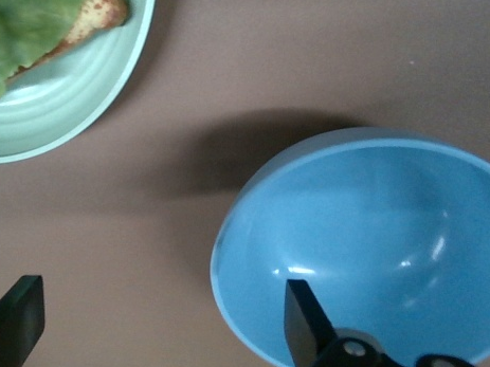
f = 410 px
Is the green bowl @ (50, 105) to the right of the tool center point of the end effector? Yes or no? no
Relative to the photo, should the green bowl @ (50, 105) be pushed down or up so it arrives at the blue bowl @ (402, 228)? down
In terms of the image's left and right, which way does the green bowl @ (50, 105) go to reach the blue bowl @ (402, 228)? right
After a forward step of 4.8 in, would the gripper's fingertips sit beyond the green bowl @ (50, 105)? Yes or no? yes
